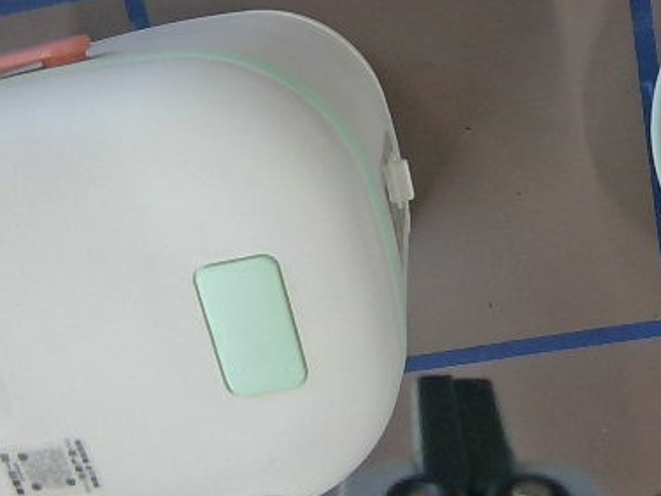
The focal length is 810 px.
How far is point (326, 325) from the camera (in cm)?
24.8
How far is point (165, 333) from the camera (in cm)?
24.6
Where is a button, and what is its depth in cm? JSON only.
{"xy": [242, 293], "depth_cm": 24.2}
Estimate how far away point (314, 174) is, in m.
0.244
